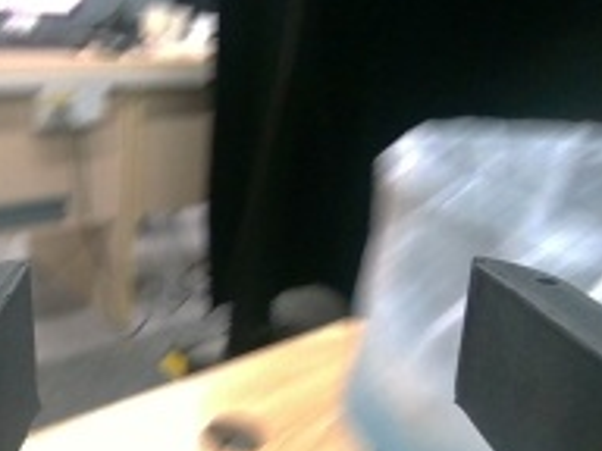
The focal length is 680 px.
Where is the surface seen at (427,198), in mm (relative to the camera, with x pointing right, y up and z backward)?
(45, 9, -267)

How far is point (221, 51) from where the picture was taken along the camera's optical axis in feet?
4.716

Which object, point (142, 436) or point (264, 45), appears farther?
point (264, 45)

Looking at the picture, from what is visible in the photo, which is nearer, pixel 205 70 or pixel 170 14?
pixel 205 70

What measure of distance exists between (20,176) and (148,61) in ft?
1.412

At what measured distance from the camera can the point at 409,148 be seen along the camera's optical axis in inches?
12.44

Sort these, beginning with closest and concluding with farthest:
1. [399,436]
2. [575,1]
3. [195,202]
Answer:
[399,436]
[575,1]
[195,202]

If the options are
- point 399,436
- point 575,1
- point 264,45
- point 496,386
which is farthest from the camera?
point 264,45

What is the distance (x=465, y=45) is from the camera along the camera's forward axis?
1374 millimetres

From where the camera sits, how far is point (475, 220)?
0.798 ft

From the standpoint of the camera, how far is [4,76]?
137.7 centimetres

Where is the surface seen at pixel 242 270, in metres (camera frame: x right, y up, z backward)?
(-0.143, -0.109, -1.619)

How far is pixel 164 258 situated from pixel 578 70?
1433mm

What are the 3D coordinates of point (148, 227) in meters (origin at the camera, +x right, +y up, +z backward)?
(-0.551, -0.005, -2.402)

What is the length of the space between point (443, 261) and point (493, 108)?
1168 millimetres

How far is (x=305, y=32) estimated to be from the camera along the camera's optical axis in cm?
148.5

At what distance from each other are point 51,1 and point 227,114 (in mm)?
665

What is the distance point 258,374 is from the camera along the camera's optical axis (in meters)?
0.626

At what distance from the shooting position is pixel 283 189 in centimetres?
160.1

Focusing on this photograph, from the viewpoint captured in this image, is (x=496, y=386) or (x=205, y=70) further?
(x=205, y=70)

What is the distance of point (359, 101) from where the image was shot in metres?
1.561

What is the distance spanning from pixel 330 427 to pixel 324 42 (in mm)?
1119

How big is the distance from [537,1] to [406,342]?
3.796 ft
